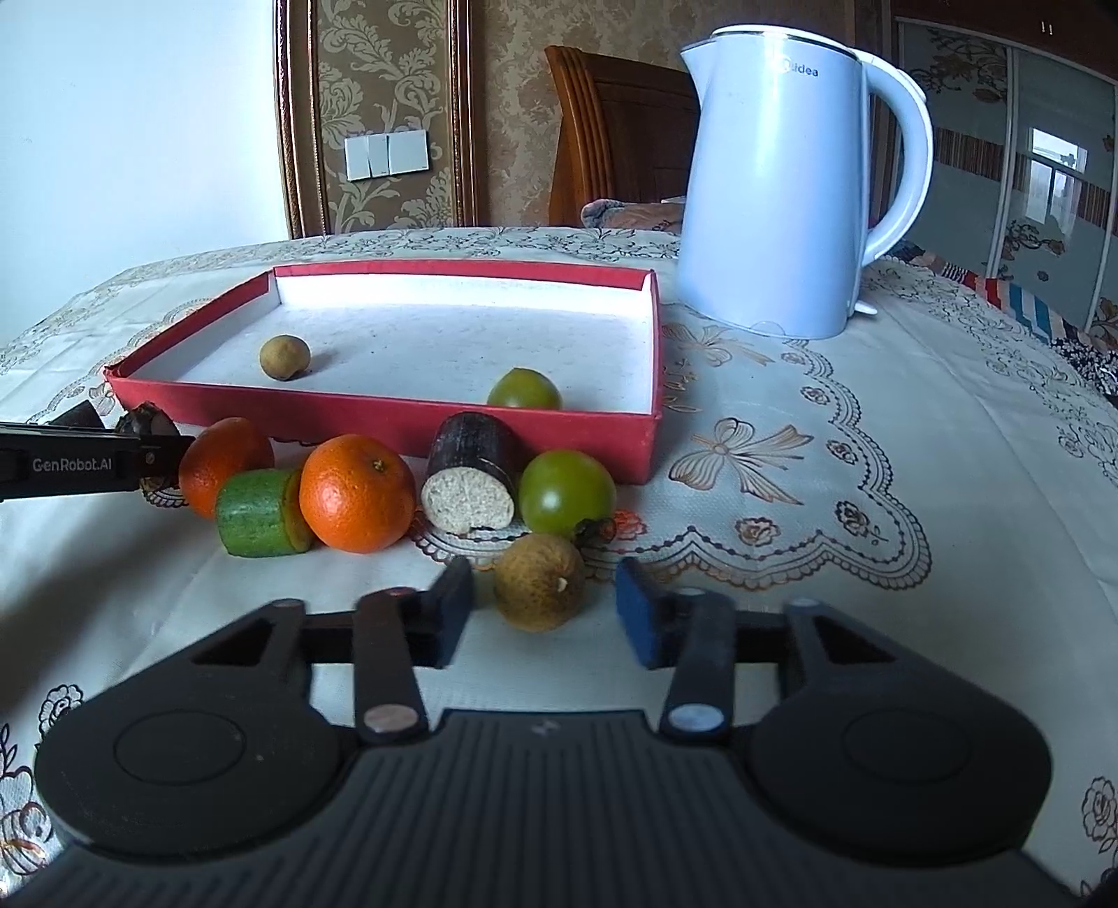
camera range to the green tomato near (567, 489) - 17 centimetres
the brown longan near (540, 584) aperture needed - 3 centimetres
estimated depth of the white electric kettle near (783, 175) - 30 centimetres
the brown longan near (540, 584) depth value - 15 centimetres
